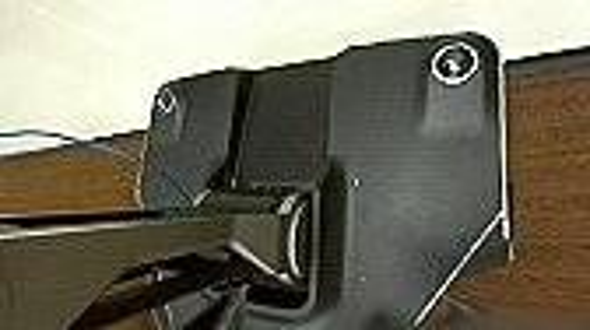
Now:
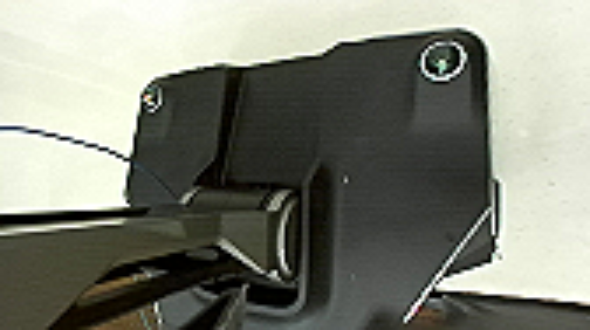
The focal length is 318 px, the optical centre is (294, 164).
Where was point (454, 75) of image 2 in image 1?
[465, 79]
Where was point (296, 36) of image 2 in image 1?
[306, 40]
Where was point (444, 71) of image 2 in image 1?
[455, 75]
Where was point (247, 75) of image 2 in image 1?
[257, 78]
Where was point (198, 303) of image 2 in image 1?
[209, 305]
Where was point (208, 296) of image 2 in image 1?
[216, 296]
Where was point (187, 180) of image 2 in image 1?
[199, 183]
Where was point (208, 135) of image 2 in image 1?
[220, 138]
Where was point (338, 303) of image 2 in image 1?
[349, 306]
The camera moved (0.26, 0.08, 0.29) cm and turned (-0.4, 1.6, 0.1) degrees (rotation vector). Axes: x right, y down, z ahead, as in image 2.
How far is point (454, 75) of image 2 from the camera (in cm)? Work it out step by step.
Match in image 1: (465, 79)
Lens distortion: small
Corrected for the turn = (465, 79) rotated by (0.4, -1.6, -0.1) degrees = (454, 78)
Shift in y = 78 - 75 = 3 px, too small to triangulate
Estimated depth: about 41.2 cm
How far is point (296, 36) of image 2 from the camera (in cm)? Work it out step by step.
Match in image 1: (306, 40)
Lens distortion: small
Corrected for the turn = (306, 40) rotated by (0.4, -1.6, -0.1) degrees = (297, 38)
Shift in y = 38 - 36 = 2 px, too small to triangulate
Estimated depth: about 82.9 cm
